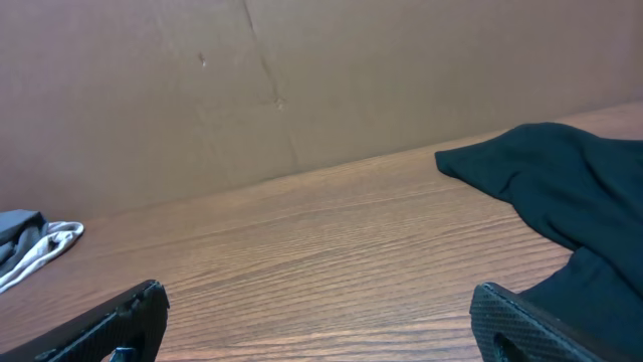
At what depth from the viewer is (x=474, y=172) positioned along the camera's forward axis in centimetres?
46.7

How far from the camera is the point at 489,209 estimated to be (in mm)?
401

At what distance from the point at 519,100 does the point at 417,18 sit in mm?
241

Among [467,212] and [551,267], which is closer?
[551,267]

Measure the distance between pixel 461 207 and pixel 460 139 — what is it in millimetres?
229

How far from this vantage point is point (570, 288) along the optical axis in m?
0.273

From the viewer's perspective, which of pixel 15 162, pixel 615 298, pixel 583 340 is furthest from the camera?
pixel 15 162

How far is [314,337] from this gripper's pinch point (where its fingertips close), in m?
0.236

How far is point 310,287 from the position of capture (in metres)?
0.361

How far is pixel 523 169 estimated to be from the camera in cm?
43.3

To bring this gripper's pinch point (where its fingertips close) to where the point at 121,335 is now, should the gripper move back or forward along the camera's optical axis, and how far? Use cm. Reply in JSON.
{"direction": "back", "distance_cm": 2.1}

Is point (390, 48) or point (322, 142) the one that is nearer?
point (390, 48)

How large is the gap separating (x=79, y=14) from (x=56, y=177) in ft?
1.112

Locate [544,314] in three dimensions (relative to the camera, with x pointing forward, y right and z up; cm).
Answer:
(7.1, 5.0, -3.0)

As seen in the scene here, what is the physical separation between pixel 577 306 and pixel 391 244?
180 millimetres

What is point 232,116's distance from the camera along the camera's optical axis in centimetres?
60.2

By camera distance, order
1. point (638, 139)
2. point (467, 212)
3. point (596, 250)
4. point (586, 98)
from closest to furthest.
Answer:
point (596, 250) < point (467, 212) < point (638, 139) < point (586, 98)

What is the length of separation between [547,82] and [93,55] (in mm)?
788

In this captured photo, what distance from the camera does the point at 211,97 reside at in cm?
58.6

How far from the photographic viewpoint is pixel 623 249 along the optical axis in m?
0.284

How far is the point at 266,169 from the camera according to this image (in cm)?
65.3

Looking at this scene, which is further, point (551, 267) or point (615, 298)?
point (551, 267)

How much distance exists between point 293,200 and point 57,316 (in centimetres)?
36.3

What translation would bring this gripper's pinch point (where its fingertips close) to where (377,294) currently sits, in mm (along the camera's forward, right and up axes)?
(234, 60, -81)

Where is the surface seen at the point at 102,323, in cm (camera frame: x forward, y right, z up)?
(6.8, -4.5, -3.0)

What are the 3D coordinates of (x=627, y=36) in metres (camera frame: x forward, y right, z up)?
(0.530, 0.505, 0.234)

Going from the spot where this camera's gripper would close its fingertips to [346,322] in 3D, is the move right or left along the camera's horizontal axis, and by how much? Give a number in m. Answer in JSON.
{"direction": "right", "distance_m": 0.026}
